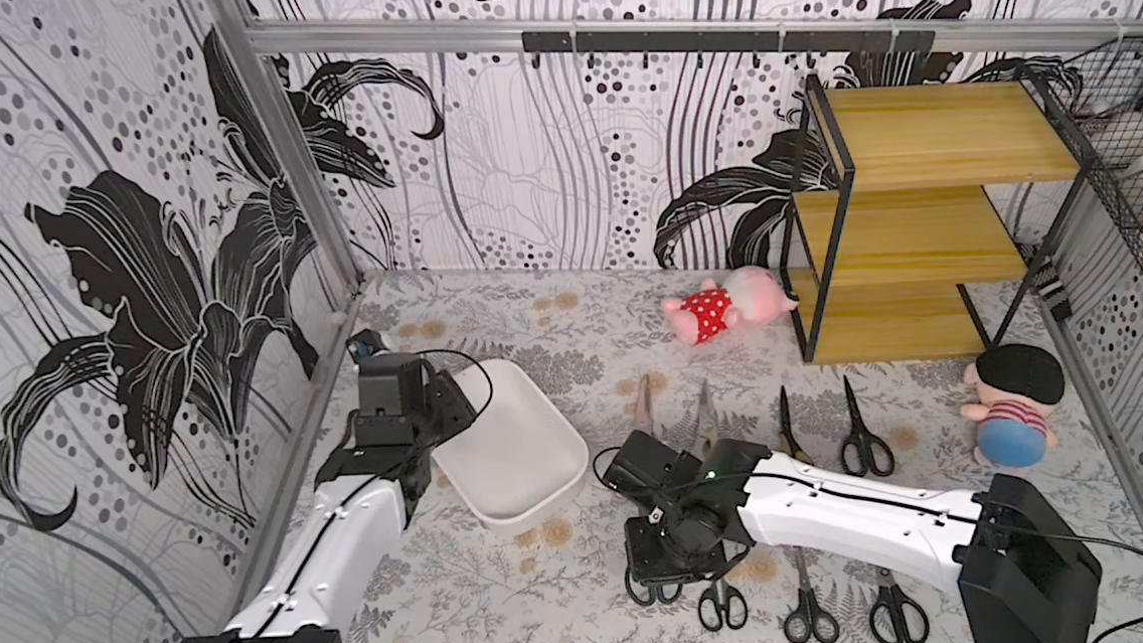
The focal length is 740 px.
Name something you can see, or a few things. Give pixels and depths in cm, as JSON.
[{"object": "pink plush pig toy", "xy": [752, 294], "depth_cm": 111.8}]
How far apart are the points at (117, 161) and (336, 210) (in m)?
0.431
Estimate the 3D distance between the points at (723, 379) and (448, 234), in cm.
51.6
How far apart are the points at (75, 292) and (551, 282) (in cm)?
65.6
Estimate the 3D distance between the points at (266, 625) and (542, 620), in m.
0.468
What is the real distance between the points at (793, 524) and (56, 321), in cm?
68.3
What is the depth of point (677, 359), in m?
1.126
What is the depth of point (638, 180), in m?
1.143
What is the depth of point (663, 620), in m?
0.874
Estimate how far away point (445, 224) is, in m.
1.197
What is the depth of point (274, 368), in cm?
105.4
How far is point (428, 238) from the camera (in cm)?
122.0
